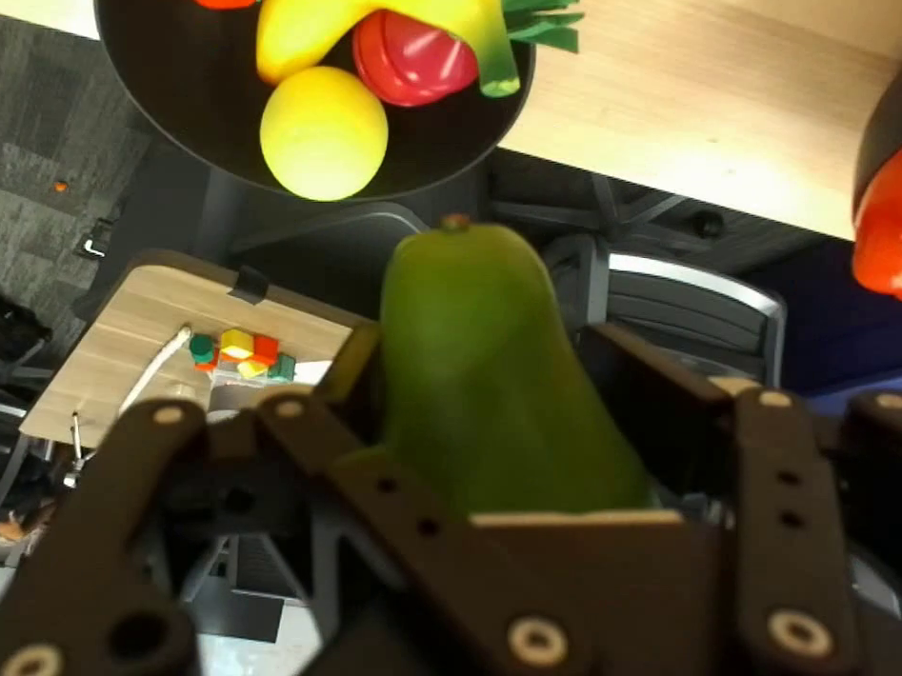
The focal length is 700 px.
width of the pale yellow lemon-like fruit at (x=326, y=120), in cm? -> 5.7
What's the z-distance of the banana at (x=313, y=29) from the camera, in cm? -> 28.1
